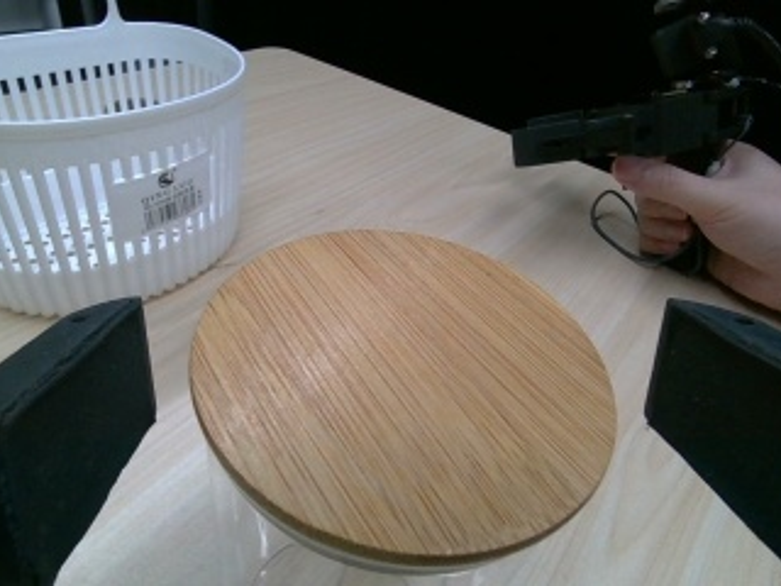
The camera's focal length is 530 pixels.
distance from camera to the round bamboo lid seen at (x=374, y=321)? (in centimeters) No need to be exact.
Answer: approx. 9 centimeters
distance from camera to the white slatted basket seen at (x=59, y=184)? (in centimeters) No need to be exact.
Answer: approx. 20 centimeters
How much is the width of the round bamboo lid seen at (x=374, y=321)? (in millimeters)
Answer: approx. 65 millimeters
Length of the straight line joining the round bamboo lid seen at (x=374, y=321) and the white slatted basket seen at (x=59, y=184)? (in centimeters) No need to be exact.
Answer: approx. 17 centimeters
